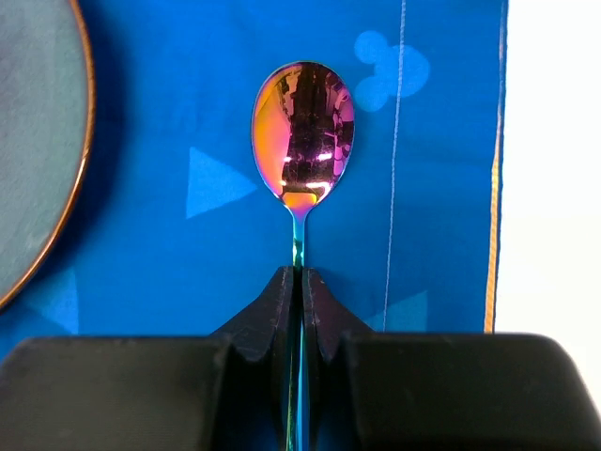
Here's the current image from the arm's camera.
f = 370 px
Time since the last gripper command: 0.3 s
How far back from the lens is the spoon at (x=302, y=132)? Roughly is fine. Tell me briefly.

Depth: 6 in.

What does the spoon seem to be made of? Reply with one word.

Metal

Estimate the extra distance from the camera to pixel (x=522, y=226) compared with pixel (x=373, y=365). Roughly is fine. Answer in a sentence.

That's about 5 in.

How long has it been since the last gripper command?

It has been 0.3 s since the last gripper command.

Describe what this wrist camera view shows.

A shiny, rainbow-coloured spoon lies on a blue cloth, with its handle running between two dark gripper fingers. Part of a grey, brown-rimmed plate is at the left, and a plain white surface is at the right.

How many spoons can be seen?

Just one

